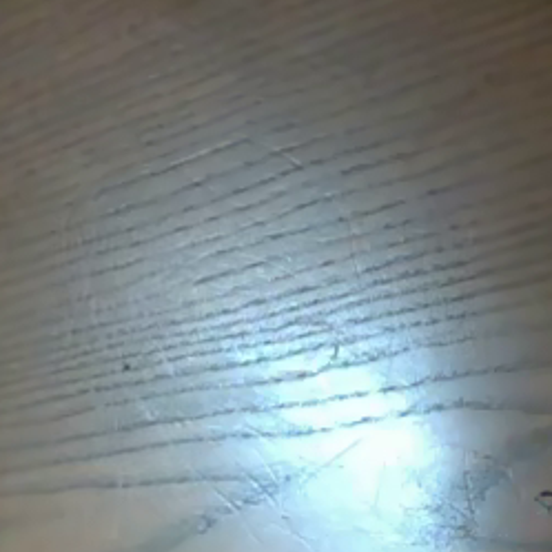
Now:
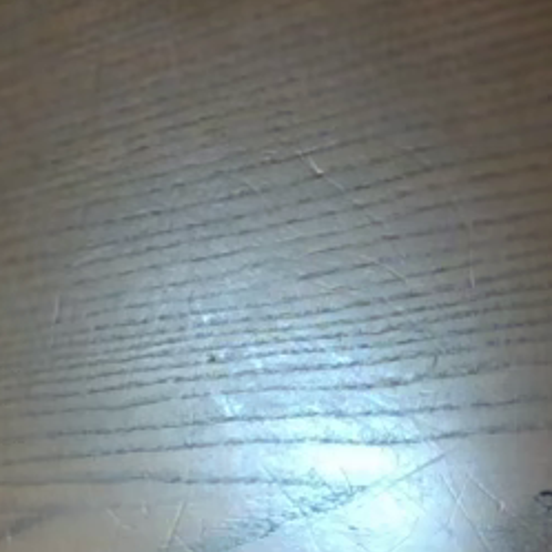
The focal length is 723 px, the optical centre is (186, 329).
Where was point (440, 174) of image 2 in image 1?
[311, 171]
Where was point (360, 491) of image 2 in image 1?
[285, 481]
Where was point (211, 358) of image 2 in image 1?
[125, 366]
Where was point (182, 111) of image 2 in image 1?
[61, 135]
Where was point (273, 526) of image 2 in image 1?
[211, 521]
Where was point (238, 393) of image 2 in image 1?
[155, 397]
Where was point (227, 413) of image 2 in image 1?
[148, 417]
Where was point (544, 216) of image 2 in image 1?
[416, 202]
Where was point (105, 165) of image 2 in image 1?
out of view
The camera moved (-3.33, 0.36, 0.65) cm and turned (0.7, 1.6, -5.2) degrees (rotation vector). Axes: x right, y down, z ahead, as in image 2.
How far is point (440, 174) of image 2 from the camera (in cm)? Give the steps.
Match in image 1: (311, 171)
Lens distortion: small
Without the rotation = (311, 171) rotated by (-0.7, -1.6, 5.2) degrees = (303, 192)
Shift in x = 303 - 440 = -137 px
Pixels from centre = 303 - 186 = 117 px
Depth = (focal length * move right - pixels from centre * move ahead) / shift = (723 * (-3.33) - 117 * 0.65) / (-137) = (-2407.59 - 76.05) / (-137) = -2483.64 / (-137) = 18.1 cm
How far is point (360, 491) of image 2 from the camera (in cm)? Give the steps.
Match in image 1: (285, 481)
Lens distortion: small
Without the rotation = (285, 481) rotated by (-0.7, -1.6, 5.2) degrees = (250, 497)
Shift in x = 250 - 360 = -110 px
Pixels from centre = 250 - 186 = 64 px
Depth = (focal length * move right - pixels from centre * move ahead) / shift = (723 * (-3.33) - 64 * 0.65) / (-110) = (-2407.59 - 41.6) / (-110) = -2449.19 / (-110) = 22.3 cm
